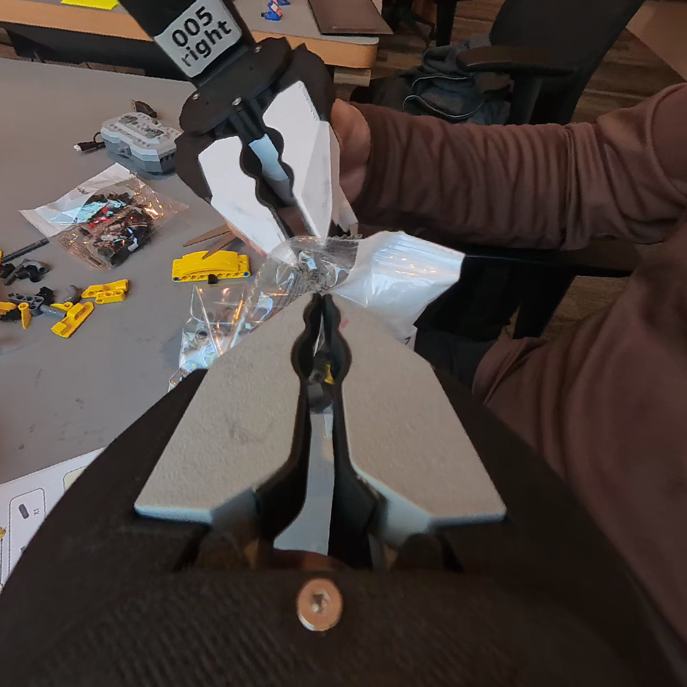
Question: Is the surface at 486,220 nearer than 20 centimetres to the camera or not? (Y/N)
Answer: N

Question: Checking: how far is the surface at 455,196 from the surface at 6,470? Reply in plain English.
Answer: The segment joining the surface at 455,196 and the surface at 6,470 has a length of 40.1 centimetres.

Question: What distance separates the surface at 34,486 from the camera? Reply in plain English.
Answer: The range from the camera to the surface at 34,486 is 23.9 centimetres.

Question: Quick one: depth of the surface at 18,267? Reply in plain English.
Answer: The scene depth at the surface at 18,267 is 33.7 centimetres.

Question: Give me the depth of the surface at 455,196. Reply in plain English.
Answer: The distance from the camera to the surface at 455,196 is 35.3 centimetres.

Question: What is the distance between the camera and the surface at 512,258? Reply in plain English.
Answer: The range from the camera to the surface at 512,258 is 42.3 centimetres.

